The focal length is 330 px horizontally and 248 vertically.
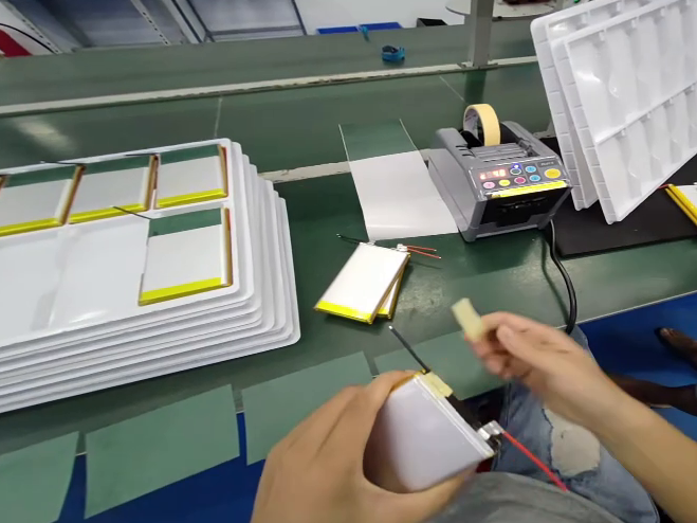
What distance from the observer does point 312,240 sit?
0.485 m

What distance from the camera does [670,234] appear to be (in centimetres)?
35.8

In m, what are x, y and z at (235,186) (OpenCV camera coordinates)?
(-0.117, -0.110, 0.405)

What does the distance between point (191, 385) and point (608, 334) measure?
1.164 metres

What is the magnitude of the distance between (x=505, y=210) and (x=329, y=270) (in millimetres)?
240

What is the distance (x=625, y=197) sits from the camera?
0.369 meters

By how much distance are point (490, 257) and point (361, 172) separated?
289mm

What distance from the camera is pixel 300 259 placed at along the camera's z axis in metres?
0.469

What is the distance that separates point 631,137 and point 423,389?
0.478m

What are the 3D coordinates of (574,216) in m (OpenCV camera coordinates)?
(0.312, -0.082, 0.398)

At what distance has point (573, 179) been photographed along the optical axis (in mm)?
367

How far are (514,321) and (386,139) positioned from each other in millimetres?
528

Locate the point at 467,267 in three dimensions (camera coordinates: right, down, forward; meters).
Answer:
(0.152, 0.010, 0.407)

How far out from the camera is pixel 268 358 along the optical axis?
399 millimetres

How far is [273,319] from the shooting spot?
36.4cm

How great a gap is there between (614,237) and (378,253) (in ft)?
1.068

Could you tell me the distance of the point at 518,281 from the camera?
379 mm

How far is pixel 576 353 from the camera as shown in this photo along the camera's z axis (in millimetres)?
196
